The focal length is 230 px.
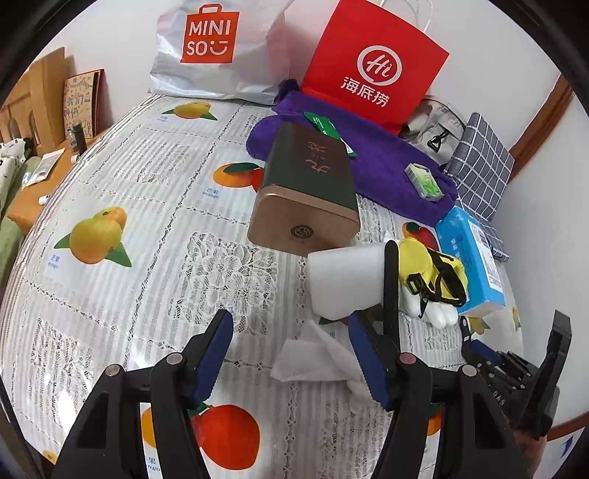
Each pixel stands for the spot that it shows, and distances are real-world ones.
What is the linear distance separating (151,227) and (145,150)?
0.119 m

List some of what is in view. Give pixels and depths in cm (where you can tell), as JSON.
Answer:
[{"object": "lace-patterned tablecloth", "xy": [147, 258]}, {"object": "crumpled tissue", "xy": [313, 361], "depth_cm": 15.9}, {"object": "white block", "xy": [346, 280], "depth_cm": 16.5}, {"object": "white Miniso bag", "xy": [214, 48]}, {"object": "red paper bag", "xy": [372, 70], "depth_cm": 28.5}, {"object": "dark tin box", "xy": [306, 192], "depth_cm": 15.7}]

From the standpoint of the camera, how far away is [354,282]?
16.6cm

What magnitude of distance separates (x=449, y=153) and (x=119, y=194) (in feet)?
1.980

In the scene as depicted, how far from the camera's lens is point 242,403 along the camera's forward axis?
0.128 metres

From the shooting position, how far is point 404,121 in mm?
367

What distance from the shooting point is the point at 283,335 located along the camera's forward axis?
0.535 feet

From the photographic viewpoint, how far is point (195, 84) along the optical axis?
268 millimetres

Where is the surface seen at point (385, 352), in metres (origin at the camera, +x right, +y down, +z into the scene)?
(0.037, 0.038, 0.077)

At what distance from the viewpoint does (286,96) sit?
0.318 metres

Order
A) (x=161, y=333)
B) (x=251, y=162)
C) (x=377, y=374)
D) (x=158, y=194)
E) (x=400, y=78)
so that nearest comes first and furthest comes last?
(x=377, y=374) < (x=161, y=333) < (x=158, y=194) < (x=251, y=162) < (x=400, y=78)

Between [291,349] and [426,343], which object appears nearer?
[291,349]

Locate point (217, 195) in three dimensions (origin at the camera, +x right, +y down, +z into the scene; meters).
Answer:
(-0.072, -0.060, 0.210)

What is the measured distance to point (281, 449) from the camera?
0.117 meters

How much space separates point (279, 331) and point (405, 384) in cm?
11.5

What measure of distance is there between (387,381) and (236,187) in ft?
0.704

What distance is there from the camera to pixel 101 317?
4.68 inches

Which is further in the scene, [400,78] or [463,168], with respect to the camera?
[463,168]
